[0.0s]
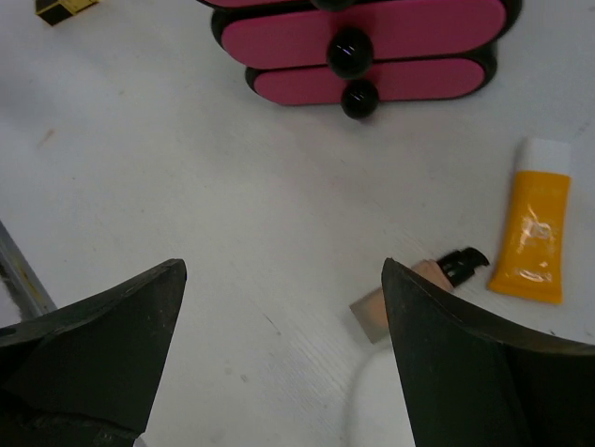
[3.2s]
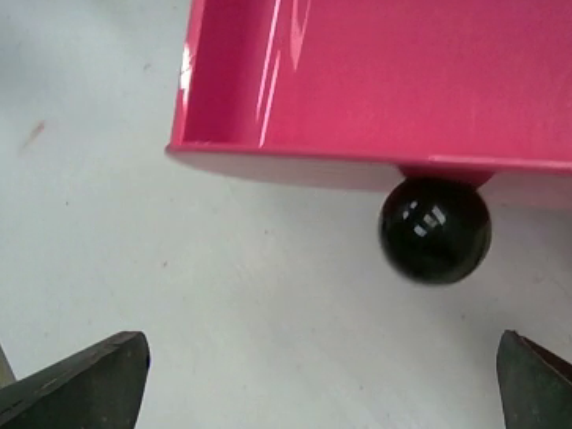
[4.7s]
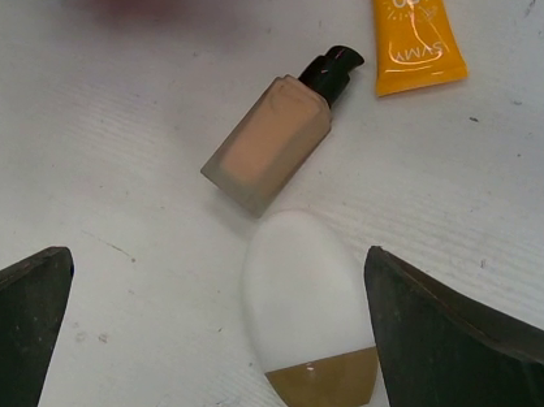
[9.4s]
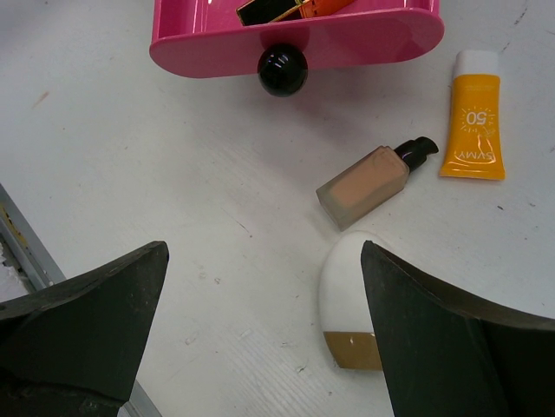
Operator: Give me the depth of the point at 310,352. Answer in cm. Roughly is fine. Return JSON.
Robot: {"value_cm": 26}
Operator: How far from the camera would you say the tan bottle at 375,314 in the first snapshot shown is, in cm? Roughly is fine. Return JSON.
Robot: {"value_cm": 26}
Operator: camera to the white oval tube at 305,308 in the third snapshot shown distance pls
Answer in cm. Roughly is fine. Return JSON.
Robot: {"value_cm": 24}
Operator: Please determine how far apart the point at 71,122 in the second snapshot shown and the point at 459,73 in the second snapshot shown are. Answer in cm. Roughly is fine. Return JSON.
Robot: {"value_cm": 33}
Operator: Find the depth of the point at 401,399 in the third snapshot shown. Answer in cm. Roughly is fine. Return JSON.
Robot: {"value_cm": 12}
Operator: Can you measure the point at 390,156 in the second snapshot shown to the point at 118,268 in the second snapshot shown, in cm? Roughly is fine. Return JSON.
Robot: {"value_cm": 27}
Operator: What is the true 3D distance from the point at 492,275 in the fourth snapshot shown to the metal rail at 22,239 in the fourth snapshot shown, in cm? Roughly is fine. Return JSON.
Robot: {"value_cm": 45}
